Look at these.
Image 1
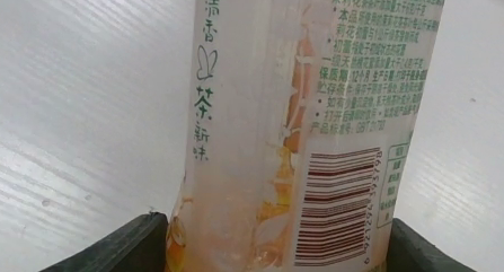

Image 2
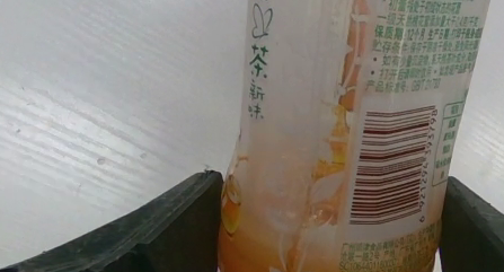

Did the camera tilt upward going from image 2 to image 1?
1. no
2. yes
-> 2
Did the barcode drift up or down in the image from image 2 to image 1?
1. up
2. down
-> 2
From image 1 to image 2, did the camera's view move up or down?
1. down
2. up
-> 1
